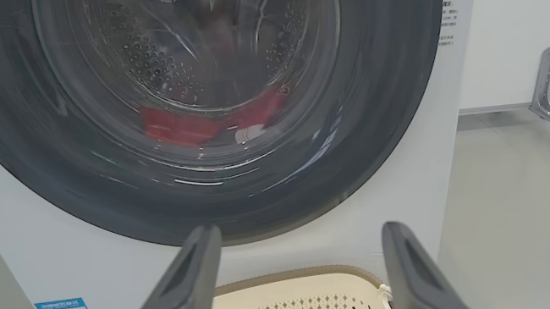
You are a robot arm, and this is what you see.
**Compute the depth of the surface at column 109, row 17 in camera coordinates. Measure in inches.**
18.3 inches

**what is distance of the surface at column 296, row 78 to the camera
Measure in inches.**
19.3 inches

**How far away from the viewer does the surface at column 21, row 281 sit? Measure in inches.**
21.6 inches

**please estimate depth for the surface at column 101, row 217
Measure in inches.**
18.4 inches

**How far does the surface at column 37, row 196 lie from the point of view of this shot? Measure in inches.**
19.3 inches

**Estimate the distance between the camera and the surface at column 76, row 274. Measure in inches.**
21.5 inches

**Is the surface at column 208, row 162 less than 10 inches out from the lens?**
No

